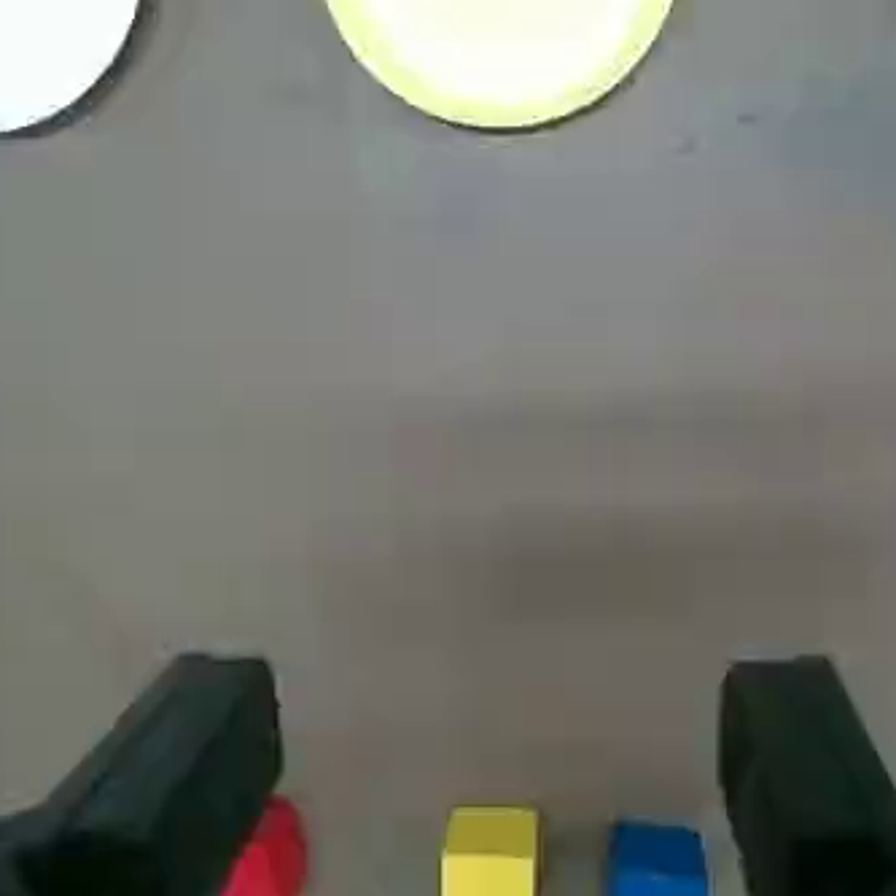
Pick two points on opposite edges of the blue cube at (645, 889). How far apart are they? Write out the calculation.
True size ≈ 5.1 cm
Edges: (609, 887), (706, 894)
Size in pixels = √((706 - 609)² + (894 - 887)²) = 97 px
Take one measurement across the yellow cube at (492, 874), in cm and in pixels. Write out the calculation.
True size ≈ 5.0 cm
Edges: (442, 874), (536, 874)
Size in pixels = 536 - 442 = 94 px
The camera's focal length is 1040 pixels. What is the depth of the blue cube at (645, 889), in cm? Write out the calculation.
Depth = focal length × true size / size in pixels = 1040 × 5.1 / 97 = 54.7 cm
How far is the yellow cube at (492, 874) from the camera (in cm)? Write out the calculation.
Depth = focal length × true size / size in pixels = 1040 × 5.0 / 94 = 55.3 cm
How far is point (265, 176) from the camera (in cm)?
55.6
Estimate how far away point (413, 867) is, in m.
0.606
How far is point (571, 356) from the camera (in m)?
0.565
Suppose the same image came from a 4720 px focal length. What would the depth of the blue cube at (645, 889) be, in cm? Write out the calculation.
Depth = focal length × true size / size in pixels = 4720 × 5.1 / 97 = 248.2 cm
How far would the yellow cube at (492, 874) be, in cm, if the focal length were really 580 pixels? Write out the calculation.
Depth = focal length × true size / size in pixels = 580 × 5.0 / 94 = 30.9 cm
